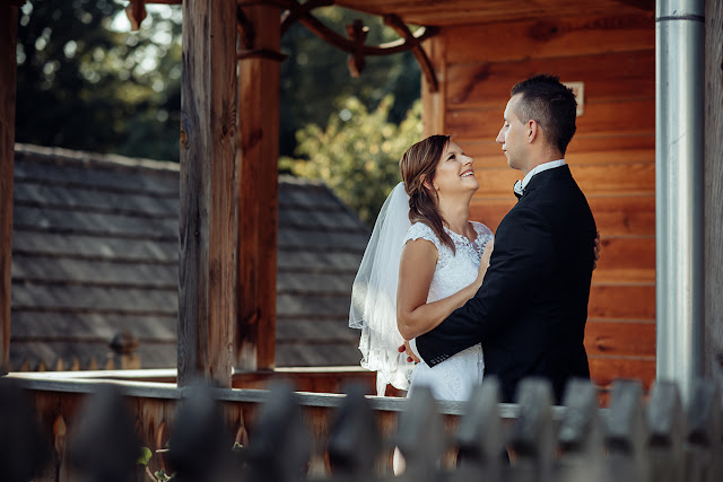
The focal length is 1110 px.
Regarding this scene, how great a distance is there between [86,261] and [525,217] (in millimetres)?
10021

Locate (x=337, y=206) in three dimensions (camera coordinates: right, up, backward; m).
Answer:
(-0.34, 0.49, -15.52)

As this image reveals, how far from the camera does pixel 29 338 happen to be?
39.1 feet

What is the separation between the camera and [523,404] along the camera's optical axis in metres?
2.44

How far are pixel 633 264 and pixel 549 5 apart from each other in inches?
67.6

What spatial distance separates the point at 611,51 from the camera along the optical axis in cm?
710

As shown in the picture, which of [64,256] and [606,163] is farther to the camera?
[64,256]

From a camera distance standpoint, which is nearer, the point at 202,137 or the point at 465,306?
the point at 465,306

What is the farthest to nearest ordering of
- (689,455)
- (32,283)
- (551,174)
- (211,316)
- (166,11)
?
(166,11)
(32,283)
(211,316)
(551,174)
(689,455)

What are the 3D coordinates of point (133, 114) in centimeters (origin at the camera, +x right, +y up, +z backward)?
(-599, 333, -2920)

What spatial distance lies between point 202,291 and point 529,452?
2.67 meters

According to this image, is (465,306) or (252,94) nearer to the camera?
(465,306)

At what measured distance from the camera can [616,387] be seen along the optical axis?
254 centimetres

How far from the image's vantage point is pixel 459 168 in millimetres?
4746

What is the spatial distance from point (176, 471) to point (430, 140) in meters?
3.07

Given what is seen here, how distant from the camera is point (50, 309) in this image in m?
12.4

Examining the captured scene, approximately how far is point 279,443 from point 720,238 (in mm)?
2187

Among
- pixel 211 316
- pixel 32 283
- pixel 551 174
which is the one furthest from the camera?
pixel 32 283

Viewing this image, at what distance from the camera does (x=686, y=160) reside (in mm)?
3479

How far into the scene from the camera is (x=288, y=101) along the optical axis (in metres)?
30.2

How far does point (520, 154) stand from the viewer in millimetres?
4148

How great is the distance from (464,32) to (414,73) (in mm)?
21427

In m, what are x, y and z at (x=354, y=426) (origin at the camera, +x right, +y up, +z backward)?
(-0.01, -0.34, -2.06)
